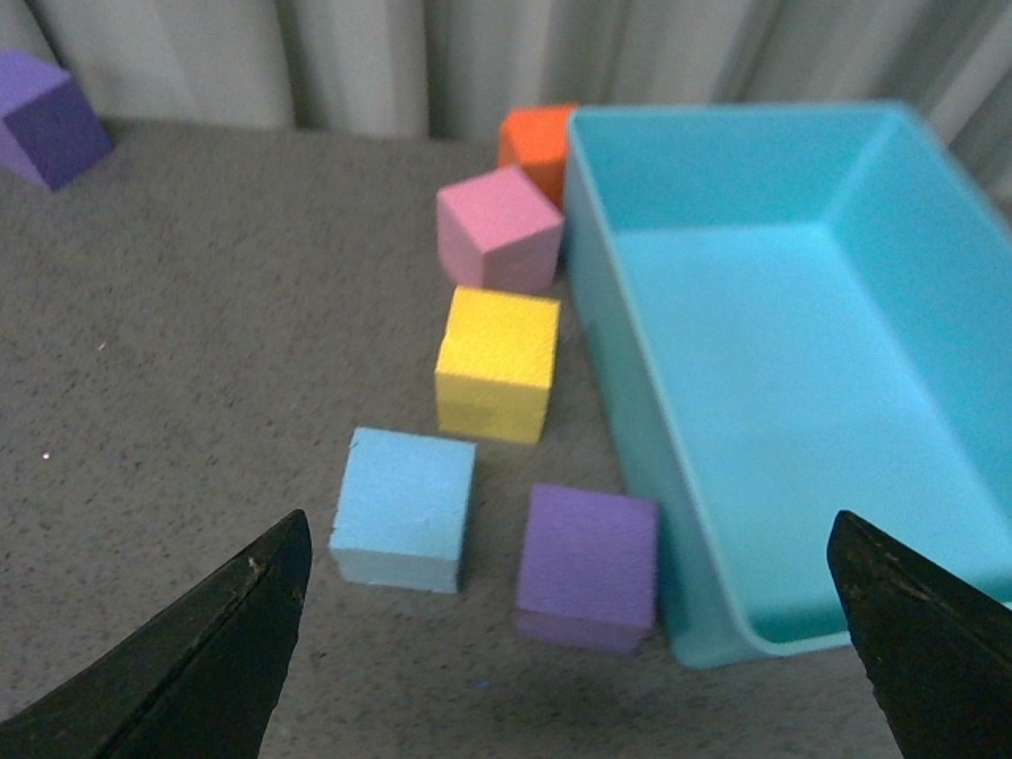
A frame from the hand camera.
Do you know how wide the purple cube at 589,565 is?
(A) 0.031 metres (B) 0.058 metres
(B) 0.058 metres
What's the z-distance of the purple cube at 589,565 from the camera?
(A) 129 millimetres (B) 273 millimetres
(B) 273 millimetres
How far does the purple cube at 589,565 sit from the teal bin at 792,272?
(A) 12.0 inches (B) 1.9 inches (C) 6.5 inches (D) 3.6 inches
(A) 12.0 inches
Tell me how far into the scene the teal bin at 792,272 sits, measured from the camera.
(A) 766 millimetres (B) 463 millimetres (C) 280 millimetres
(B) 463 millimetres
